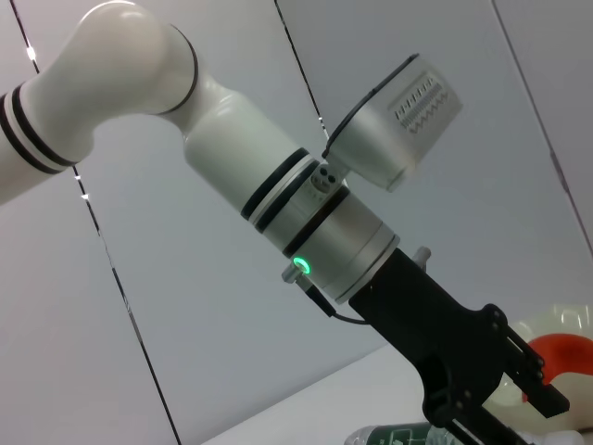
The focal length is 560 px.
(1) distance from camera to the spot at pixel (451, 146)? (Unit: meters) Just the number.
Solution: 0.727
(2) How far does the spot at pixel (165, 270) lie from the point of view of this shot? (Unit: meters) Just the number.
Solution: 0.847
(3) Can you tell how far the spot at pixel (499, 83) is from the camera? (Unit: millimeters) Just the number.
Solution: 635
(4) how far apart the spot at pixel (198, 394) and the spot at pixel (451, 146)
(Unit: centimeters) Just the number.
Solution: 50.6
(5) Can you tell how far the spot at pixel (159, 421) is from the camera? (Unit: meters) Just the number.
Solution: 0.815
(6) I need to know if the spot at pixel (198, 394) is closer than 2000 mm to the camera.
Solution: yes
